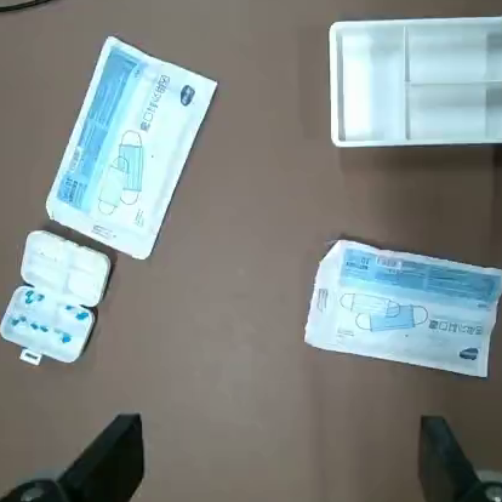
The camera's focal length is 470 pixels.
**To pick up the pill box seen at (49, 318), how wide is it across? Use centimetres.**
10.7 cm.

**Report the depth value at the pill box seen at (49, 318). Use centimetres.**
62.1 cm.

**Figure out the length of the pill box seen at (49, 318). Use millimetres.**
175 mm.

